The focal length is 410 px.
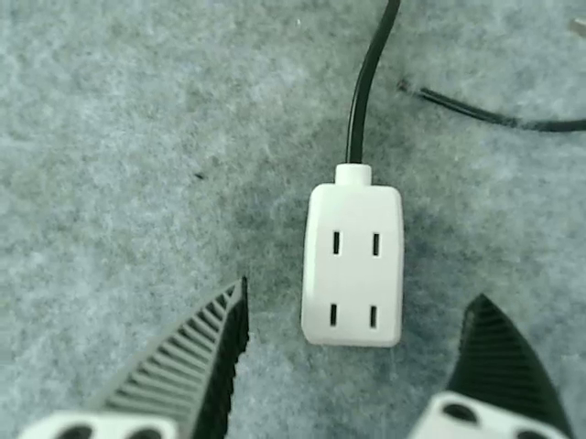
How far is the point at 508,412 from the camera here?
2.94 inches

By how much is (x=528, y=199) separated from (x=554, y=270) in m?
0.026

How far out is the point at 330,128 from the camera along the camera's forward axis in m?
0.146

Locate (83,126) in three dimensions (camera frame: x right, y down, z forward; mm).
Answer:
(-74, -33, 148)

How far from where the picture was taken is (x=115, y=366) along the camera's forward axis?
14.5 centimetres

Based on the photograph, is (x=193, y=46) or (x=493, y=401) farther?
(x=193, y=46)

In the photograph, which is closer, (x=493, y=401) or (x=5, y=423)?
(x=493, y=401)

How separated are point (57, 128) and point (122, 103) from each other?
2.5cm

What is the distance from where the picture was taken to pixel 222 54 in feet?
0.484

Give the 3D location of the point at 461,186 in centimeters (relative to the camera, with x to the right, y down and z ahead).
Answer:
(5.9, -1.2, 14.5)

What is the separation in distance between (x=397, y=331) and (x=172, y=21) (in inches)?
5.08

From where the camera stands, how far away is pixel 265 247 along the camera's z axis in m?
0.145

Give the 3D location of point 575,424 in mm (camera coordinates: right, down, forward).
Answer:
(98, 71, 141)

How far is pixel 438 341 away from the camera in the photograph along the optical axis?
0.470ft

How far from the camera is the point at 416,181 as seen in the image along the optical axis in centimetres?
14.5

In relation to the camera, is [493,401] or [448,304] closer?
[493,401]

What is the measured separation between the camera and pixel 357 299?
11.7 cm

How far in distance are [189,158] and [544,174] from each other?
12.4cm

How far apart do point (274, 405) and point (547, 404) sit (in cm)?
9.1

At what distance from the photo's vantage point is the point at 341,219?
122 millimetres
